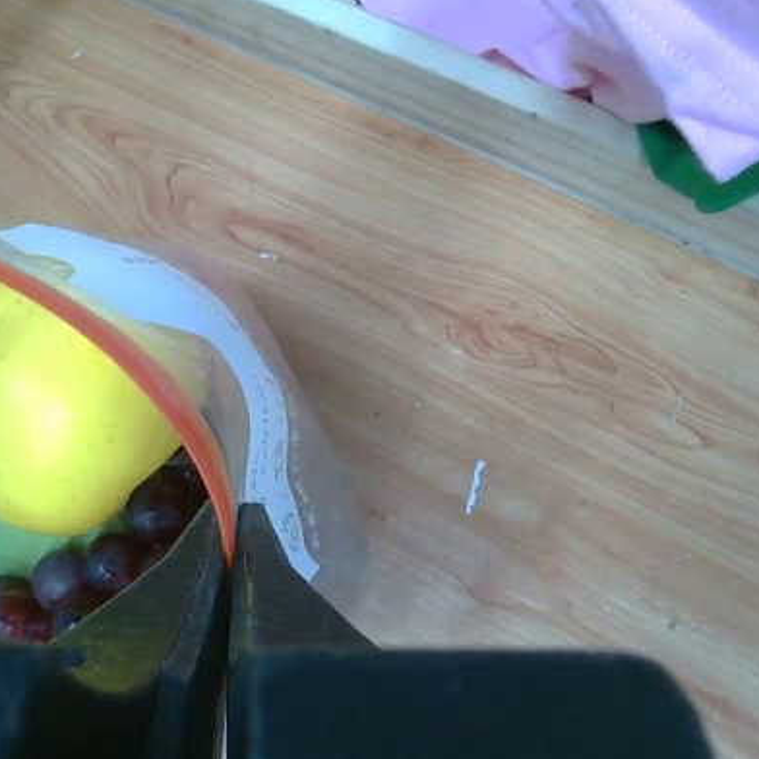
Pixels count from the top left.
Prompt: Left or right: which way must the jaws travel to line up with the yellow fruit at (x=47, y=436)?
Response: left

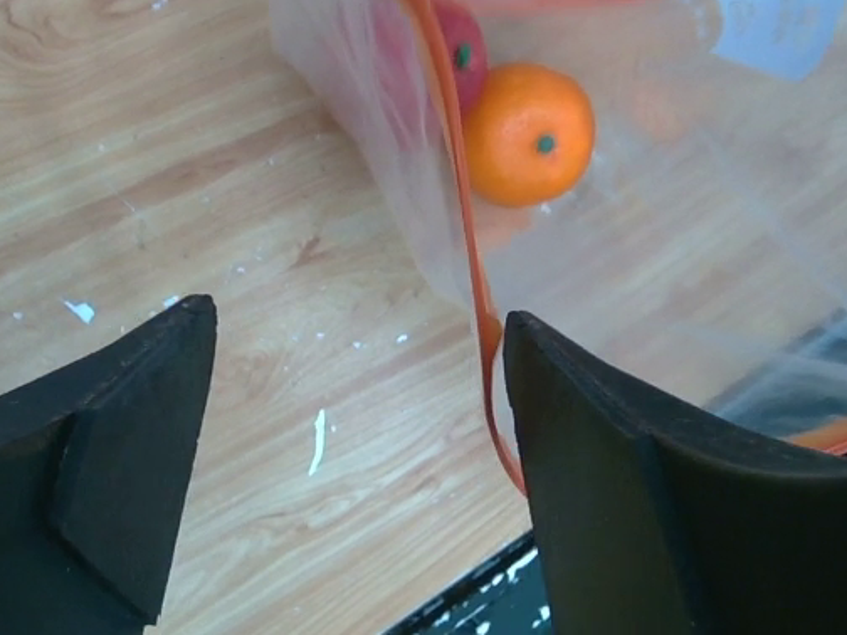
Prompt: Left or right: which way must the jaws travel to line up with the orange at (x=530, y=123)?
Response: right

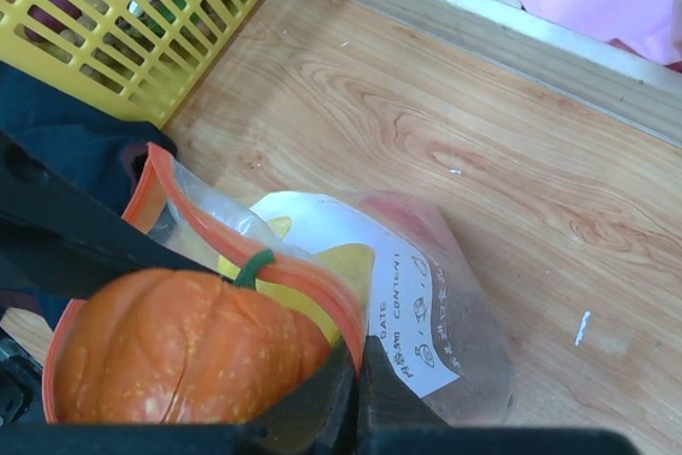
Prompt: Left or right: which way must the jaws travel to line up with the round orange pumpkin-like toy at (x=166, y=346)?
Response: left

